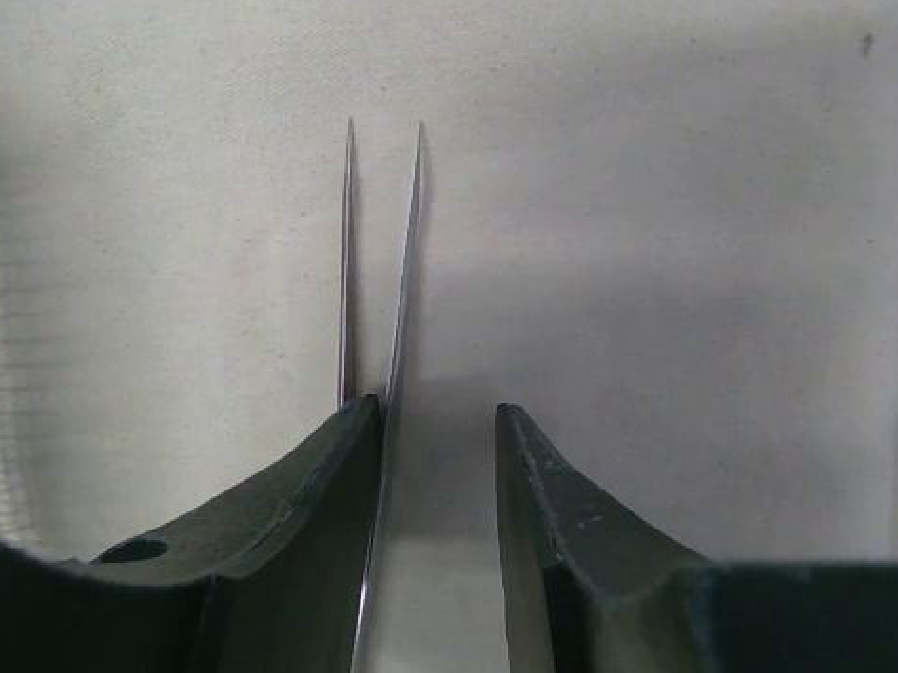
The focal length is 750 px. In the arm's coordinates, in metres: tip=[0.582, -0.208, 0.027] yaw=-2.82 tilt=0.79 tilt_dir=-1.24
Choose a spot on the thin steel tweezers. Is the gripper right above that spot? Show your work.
Thin steel tweezers: pixel (347, 343)
Going straight down, the gripper lands at: (436, 416)
Error right in the image ≈ -0.018 m
Error up in the image ≈ 0.015 m
Image right, in the arm's axes = (cos(yaw), sin(yaw)) = (cos(-2.82), sin(-2.82)) = (-0.949, -0.316)
Image up, in the arm's axes = (-sin(yaw), cos(yaw)) = (0.316, -0.949)
Move = error right × image right + error up × image up = -0.018 × (-0.949, -0.316) + 0.015 × (0.316, -0.949) = (0.022, -0.009) m
Goal = tip + move = (0.582, -0.208) + (0.022, -0.009) = (0.604, -0.217) m
Distance to move = √(0.022² + (-0.009)²) = 0.024 m
Lined up (within 0.02 m)? 0.024 ≥ 0.02, so no
